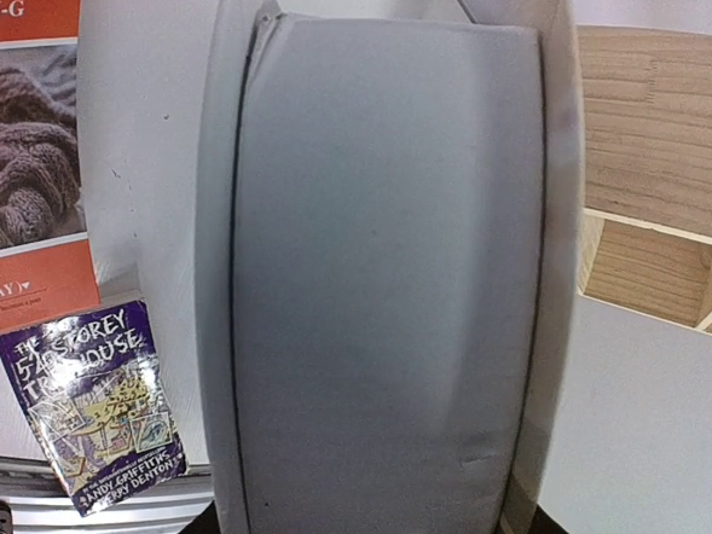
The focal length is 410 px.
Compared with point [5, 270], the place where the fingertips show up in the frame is lower.
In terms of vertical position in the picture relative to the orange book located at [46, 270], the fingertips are further down.
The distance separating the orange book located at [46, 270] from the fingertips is 26 cm.
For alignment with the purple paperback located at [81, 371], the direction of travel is left.
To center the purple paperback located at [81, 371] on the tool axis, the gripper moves 24 cm to the left and 12 cm down.
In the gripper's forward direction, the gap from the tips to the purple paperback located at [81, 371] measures 13 cm.
